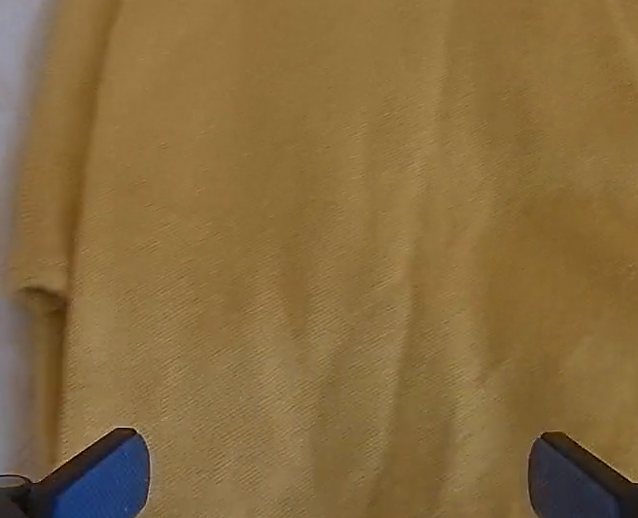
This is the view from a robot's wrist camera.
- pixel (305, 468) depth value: 0.17 m
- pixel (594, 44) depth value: 0.21 m
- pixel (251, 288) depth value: 0.19 m
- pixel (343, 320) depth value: 0.18 m
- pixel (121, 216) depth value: 0.19 m
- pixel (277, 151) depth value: 0.20 m
